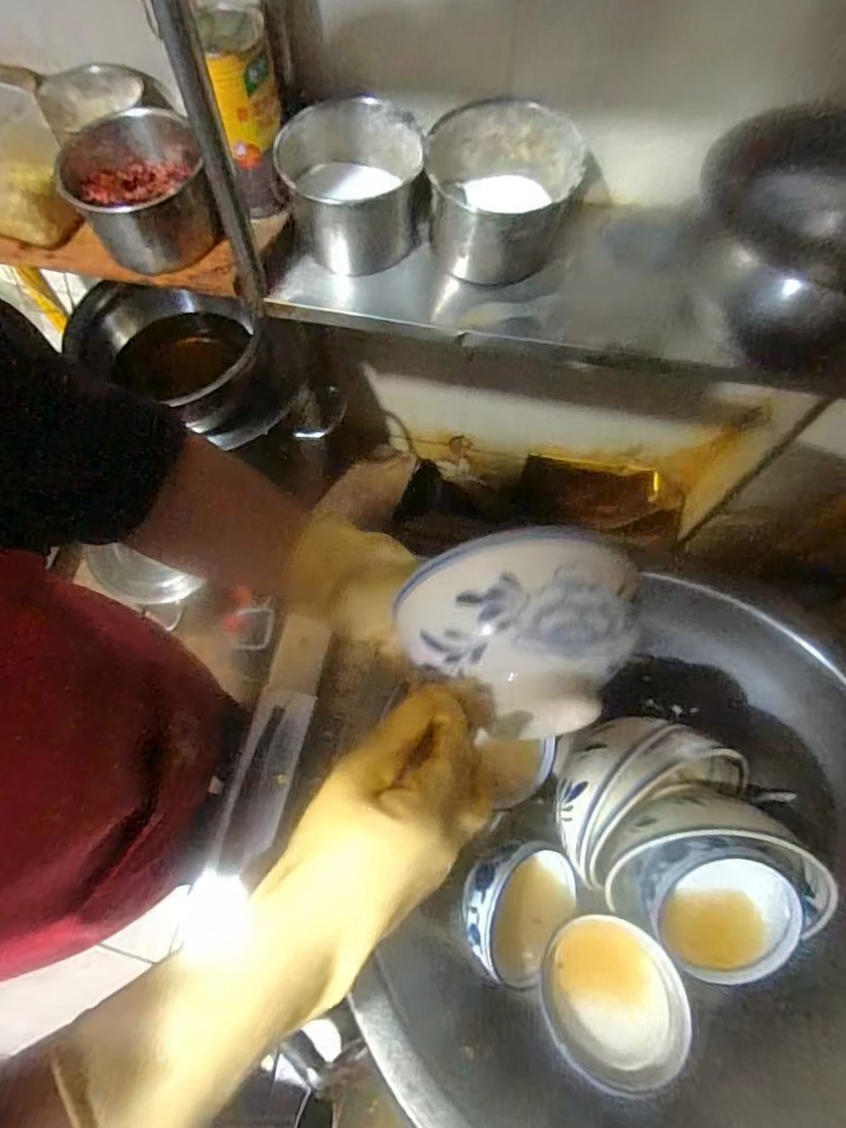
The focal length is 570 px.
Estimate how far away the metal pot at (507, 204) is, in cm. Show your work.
Opposite edges: (507, 97), (507, 286)
Physical span ≈ 23.2 cm
Span in pixels = 286 - 97 = 189 px
Depth = focal length · physical span / span in pixels = 570 · 23.2 / 189 = 70.0 cm
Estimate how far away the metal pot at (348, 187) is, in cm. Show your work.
Opposite edges: (348, 97), (348, 279)
Physical span ≈ 22.9 cm
Span in pixels = 279 - 97 = 182 px
Depth = focal length · physical span / span in pixels = 570 · 22.9 / 182 = 71.7 cm
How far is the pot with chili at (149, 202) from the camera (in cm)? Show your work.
Opposite edges: (113, 115), (162, 276)
Physical span ≈ 20.8 cm
Span in pixels = √((162 - 113)² + (276 - 115)²) = 168 px
Depth = focal length · physical span / span in pixels = 570 · 20.8 / 168 = 70.6 cm
